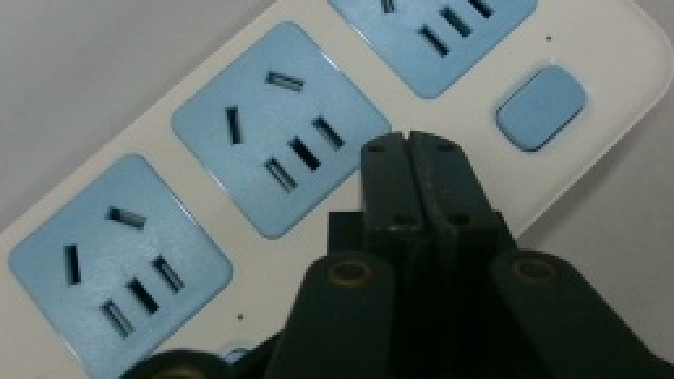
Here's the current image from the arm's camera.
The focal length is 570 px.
Measured end to end, the blue switch at (547, 100) is approximately 1.9 centimeters.
The blue switch at (547, 100) is roughly 1.1 centimeters across.
The photo places the blue switch at (547, 100) at a depth of 11.7 centimeters.
